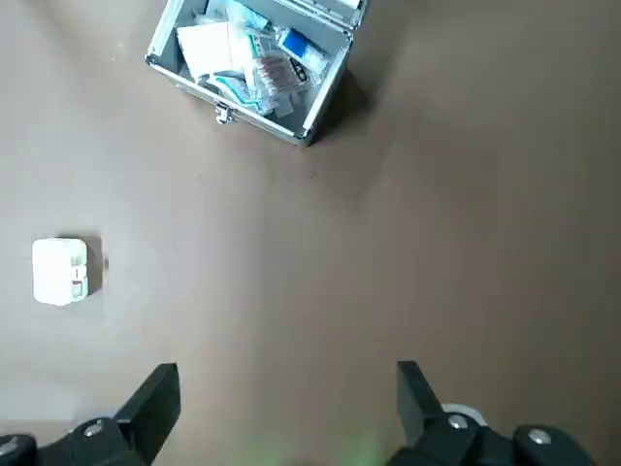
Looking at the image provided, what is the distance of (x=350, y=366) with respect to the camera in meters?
0.68

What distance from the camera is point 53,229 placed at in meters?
0.67

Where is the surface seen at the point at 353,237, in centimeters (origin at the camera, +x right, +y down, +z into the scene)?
(7.3, 0.5, 65.7)

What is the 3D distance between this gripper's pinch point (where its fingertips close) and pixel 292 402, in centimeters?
59.5

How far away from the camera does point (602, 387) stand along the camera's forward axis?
2.224 ft

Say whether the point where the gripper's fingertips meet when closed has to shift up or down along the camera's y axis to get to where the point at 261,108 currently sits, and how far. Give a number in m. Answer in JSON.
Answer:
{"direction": "up", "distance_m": 0.240}

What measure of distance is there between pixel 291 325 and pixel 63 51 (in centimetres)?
61.1

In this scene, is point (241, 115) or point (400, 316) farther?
point (400, 316)

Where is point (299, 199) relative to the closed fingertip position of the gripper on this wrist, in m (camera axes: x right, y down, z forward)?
(-0.013, -0.115, 0.496)

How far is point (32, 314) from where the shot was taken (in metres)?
0.68

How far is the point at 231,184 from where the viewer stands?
25.61 inches

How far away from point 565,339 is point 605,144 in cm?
34.7

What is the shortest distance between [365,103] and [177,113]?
32.0 cm

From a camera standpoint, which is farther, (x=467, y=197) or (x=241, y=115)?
(x=467, y=197)

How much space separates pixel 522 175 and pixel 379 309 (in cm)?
33.7

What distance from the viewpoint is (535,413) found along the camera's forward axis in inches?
27.00

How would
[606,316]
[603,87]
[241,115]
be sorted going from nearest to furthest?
[241,115] → [603,87] → [606,316]

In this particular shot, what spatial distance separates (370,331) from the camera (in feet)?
2.21

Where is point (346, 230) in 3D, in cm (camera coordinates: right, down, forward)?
(6.1, -0.7, 65.6)

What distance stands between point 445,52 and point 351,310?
1.527 ft

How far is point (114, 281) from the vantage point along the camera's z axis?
673 millimetres

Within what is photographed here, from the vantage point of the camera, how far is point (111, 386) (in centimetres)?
69.5

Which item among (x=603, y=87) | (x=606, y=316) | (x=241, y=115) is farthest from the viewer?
(x=606, y=316)

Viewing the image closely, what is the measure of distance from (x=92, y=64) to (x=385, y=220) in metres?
0.57

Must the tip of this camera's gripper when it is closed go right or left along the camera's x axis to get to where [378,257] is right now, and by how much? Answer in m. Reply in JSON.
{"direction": "right", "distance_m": 0.126}

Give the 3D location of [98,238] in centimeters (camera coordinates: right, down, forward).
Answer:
(-38.0, 0.7, 66.5)
